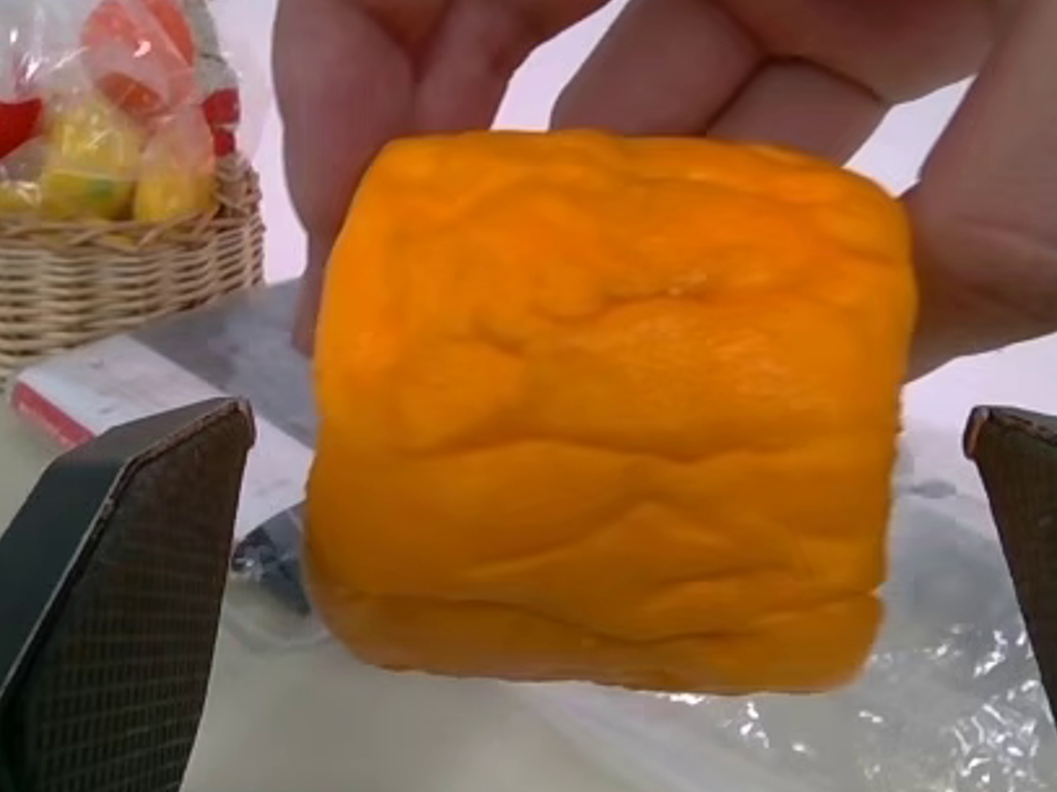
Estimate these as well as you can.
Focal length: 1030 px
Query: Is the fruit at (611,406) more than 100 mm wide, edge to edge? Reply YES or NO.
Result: NO.
